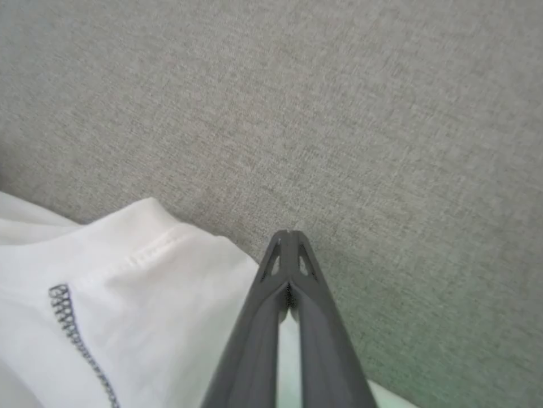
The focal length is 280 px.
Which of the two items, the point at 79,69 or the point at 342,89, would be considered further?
the point at 79,69

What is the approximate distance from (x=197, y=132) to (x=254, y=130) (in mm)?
28

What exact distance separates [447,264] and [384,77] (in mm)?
88

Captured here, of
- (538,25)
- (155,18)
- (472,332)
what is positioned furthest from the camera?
(155,18)

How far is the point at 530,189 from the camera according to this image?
0.105 meters

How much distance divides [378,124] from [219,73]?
0.082 metres

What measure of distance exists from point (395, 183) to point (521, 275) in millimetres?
59

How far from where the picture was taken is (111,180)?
0.140m

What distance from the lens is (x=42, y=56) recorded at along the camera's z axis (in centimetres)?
16.8

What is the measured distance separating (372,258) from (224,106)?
0.098 meters

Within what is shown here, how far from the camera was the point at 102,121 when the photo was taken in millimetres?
148

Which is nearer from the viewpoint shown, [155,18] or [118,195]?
[118,195]

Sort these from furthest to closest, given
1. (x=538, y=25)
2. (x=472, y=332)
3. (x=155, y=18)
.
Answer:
1. (x=155, y=18)
2. (x=538, y=25)
3. (x=472, y=332)

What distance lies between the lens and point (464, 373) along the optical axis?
9.8 centimetres

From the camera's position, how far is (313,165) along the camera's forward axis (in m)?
0.123

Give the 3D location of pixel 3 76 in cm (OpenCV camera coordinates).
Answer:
(-16.3, -7.7, 17.1)

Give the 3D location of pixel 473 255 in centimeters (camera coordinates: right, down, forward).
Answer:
(8.0, 2.1, 10.5)

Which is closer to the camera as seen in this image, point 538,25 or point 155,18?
point 538,25

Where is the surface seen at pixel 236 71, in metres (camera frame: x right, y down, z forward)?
(-0.017, -0.067, 0.141)

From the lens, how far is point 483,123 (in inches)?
4.50

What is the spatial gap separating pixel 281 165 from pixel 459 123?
0.081 metres

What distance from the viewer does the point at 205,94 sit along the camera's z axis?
5.53 inches

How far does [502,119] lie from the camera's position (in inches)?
4.46
